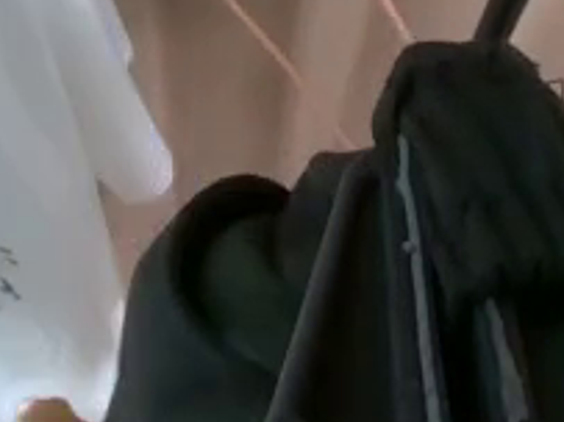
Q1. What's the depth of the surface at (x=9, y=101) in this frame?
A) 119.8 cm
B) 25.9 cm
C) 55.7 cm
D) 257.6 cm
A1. C)

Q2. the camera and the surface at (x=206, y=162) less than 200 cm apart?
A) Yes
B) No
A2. A)

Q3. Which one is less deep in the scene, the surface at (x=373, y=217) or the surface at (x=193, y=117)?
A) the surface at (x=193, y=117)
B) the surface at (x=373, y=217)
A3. B)

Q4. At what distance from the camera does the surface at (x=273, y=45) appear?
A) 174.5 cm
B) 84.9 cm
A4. B)

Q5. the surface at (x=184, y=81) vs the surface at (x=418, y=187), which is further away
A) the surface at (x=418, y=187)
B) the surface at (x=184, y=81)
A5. B)

